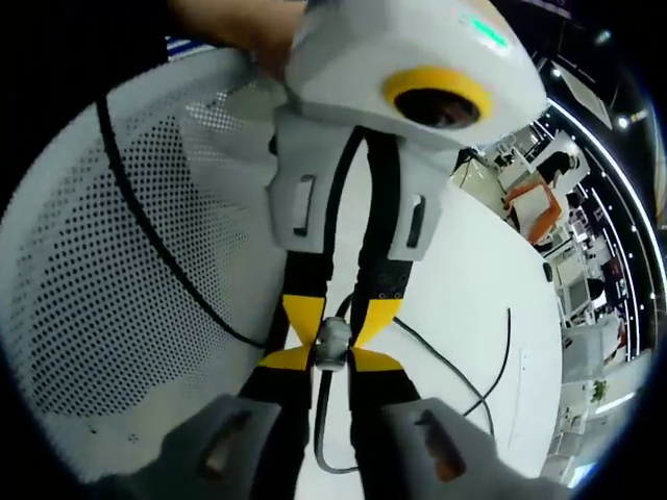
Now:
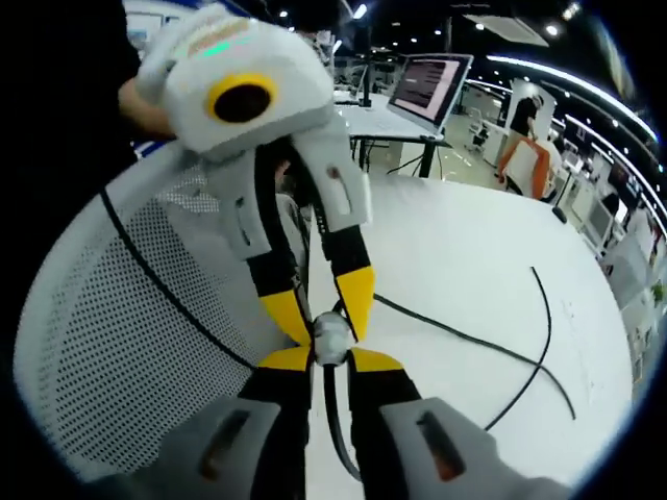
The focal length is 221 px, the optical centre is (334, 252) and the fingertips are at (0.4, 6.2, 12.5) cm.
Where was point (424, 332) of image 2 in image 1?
[395, 333]
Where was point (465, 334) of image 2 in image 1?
[430, 346]
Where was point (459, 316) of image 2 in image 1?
[432, 330]
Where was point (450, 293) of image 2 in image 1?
[432, 304]
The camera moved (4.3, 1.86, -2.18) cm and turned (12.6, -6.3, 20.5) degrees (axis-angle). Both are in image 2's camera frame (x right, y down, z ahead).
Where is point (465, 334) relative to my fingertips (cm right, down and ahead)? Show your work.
Match in image 1: (430, 346)
Lens distortion: significant, but it mostly cancels in the depth
With the camera's turn undone = (430, 346) rotated by (-12.6, 6.3, -20.5) degrees = (516, 364)
Shift in x = 516 - 465 = 51 px
Pixels from centre = 516 - 334 = 182 px
Depth = (focal length · move right - pixels from centre · move ahead) / shift = (221 · 4.3 - 182 · (-2.18)) / 51 = (950.3 - (-396.76)) / 51 = 1347.06 / 51 = 26.4 cm
Right of the camera ≈ 19.0 cm
Down from the camera ≈ 12.0 cm
From the fingertips = (right, down, depth) - fingertips = (19.0, 12.0, 26.4) - (0.4, 6.2, 12.5) = (18.6, 5.8, 13.9) cm
Between the fingers? no
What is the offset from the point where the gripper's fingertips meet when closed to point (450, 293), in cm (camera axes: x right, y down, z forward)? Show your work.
Match in image 1: (432, 304)
Lens distortion: significant, but it mostly cancels in the depth
With the camera's turn undone = (432, 304) rotated by (-12.6, 6.3, -20.5) degrees = (493, 314)
Shift in x = 493 - 450 = 43 px
Pixels from centre = 493 - 334 = 159 px
Depth = (focal length · move right - pixels from centre · move ahead) / shift = (221 · 4.3 - 159 · (-2.18)) / 43 = (950.3 - (-346.62)) / 43 = 1296.92 / 43 = 30.2 cm
Right of the camera ≈ 17.9 cm
Down from the camera ≈ 6.2 cm
From the fingertips = (right, down, depth) - fingertips = (17.9, 6.2, 30.2) - (0.4, 6.2, 12.5) = (17.5, 0.0, 17.7) cm
Between the fingers? no
